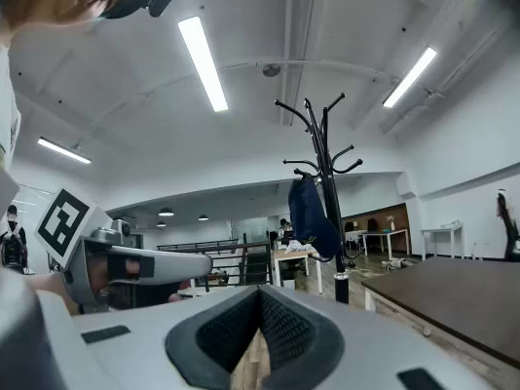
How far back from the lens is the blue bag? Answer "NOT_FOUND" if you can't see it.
0.447 m
